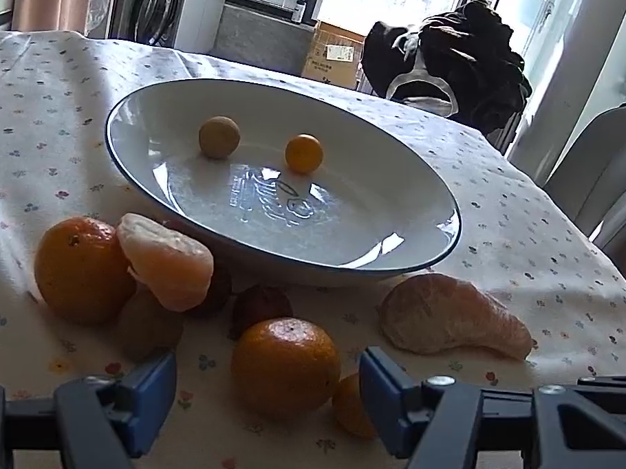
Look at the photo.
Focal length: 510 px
1. Splitting the image with a vertical line between the brown fruit seen at (x=149, y=324) and the mandarin seen at (x=285, y=367), is the mandarin seen at (x=285, y=367) in the right or left part?
right
2. Could the gripper sweep through the whole left half of the photo and hit the brown fruit seen at (x=149, y=324)?
yes
3. If pixel rows were numbered from the bottom of the photo upward, which of the brown fruit seen at (x=149, y=324) or the longan would sit on a higher-numbered row?
the longan
4. Between saying the longan is on the photo's right and saying it is on the photo's left, which is accurate, the second or the first?
the second
5. Counting pixel rows from the top of the image, which of the mandarin seen at (x=285, y=367) or the longan has the higher row index?
the mandarin
6. Sweeping your eyes across from the left edge, would the longan be seen before or after the midpoint?
before
